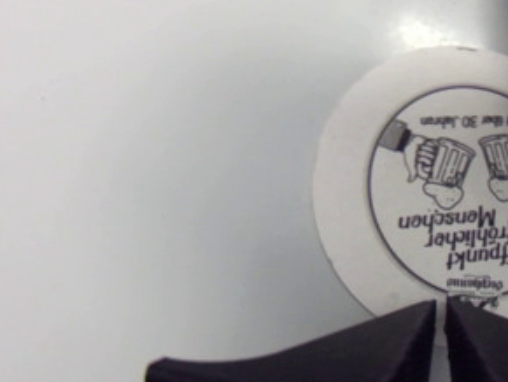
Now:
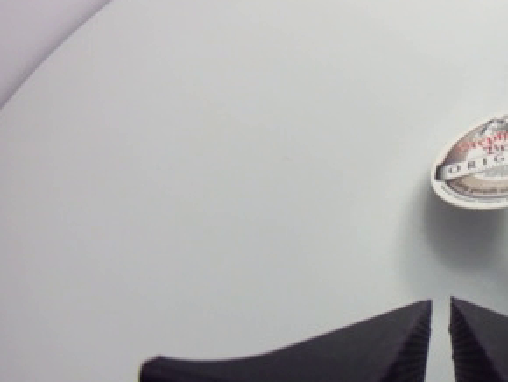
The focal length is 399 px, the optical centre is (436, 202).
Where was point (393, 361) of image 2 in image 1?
on the gripper
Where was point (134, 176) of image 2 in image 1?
out of view
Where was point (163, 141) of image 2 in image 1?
out of view
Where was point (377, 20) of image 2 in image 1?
out of view
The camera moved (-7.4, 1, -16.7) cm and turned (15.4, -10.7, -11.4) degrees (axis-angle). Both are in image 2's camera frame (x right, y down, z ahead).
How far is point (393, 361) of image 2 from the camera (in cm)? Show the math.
Match in image 1: it moves with the camera, so can't triangulate
Estimated depth ≈ 6.7 cm
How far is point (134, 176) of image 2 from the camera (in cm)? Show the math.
Match in image 1: out of view, so can't triangulate
Estimated depth ≈ 26.7 cm
